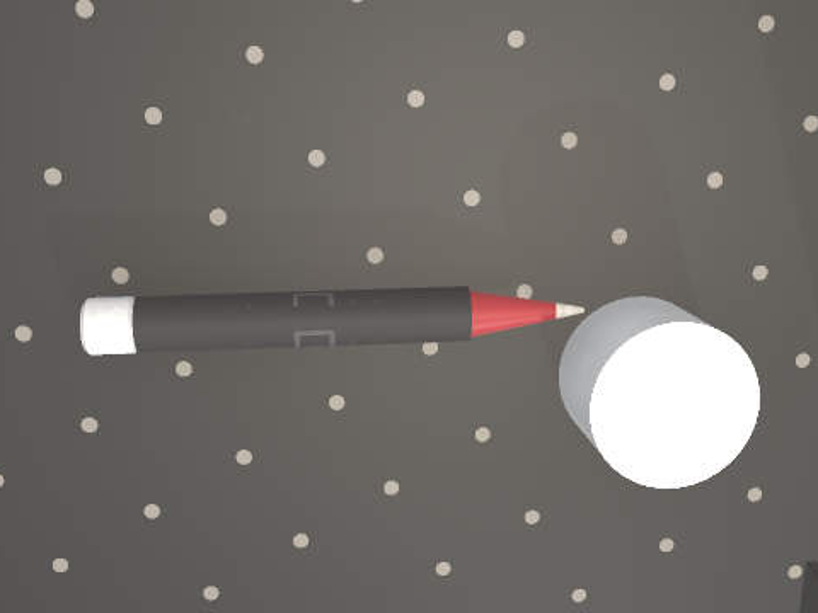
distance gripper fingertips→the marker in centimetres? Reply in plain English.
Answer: 12.7 cm from the fingertips.
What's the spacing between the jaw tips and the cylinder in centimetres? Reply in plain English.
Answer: Estimated at 14.0 cm.
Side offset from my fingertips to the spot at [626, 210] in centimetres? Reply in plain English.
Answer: 6.9 cm right, approximately.
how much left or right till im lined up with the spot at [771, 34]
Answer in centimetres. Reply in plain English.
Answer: Best guess: 10.3 cm right.
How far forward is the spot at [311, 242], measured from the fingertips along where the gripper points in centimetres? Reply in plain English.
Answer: That'd be 14.1 cm.
